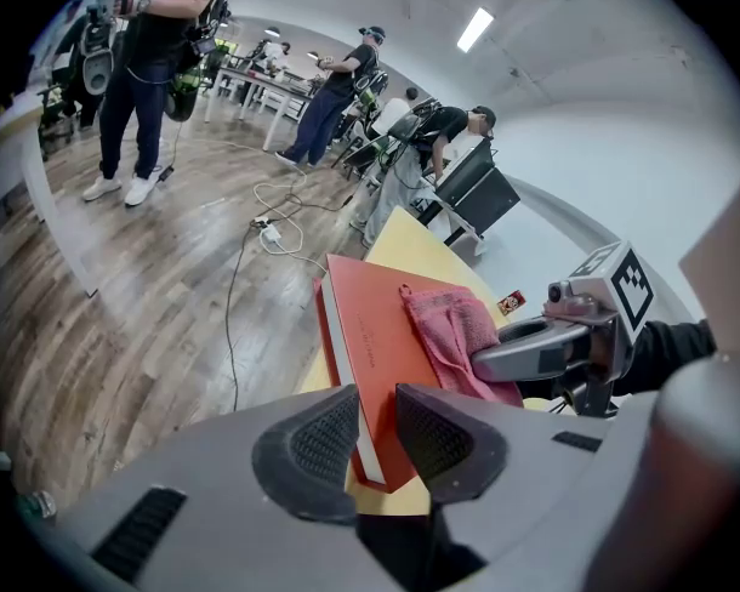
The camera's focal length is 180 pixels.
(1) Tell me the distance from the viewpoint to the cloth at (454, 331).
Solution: Looks like 14.6 cm.
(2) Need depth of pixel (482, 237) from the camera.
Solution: Its depth is about 152.2 cm.
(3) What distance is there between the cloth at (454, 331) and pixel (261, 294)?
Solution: Looks like 97.3 cm.
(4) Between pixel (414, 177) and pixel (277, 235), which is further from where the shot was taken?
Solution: Looks like pixel (414, 177).
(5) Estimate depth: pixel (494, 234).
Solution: Its depth is about 163.4 cm.
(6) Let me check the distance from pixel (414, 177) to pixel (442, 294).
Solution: My estimate is 153.4 cm.
